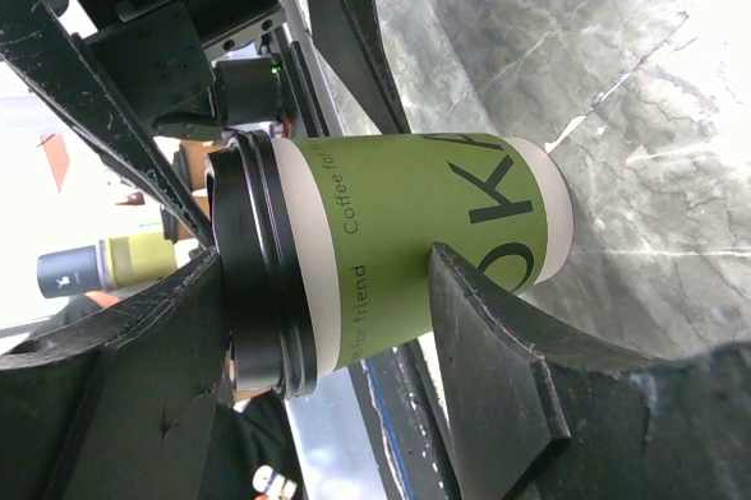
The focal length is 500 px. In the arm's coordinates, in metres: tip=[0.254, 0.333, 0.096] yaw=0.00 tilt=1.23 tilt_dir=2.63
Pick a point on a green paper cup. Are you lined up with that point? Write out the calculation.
Green paper cup: pixel (365, 200)
Where the gripper would land if lowered vertically: (521, 216)
Offset right in the picture ≈ 0.001 m
Offset up in the picture ≈ 0.016 m
Picture right, in the arm's axes = (cos(yaw), sin(yaw)) = (cos(0.00), sin(0.00)) = (1.000, 0.000)
Picture up, in the arm's axes = (-sin(yaw), cos(yaw)) = (0.000, 1.000)
Move = offset right × picture right + offset up × picture up = 0.001 × (1.000, 0.000) + 0.016 × (0.000, 1.000) = (0.001, 0.016) m
Target = tip + move = (0.254, 0.333) + (0.001, 0.016) = (0.255, 0.349) m
Length of the move = √(0.001² + 0.016²) = 0.016 m
Lined up (within 0.02 m)? 0.016 < 0.02, so yes
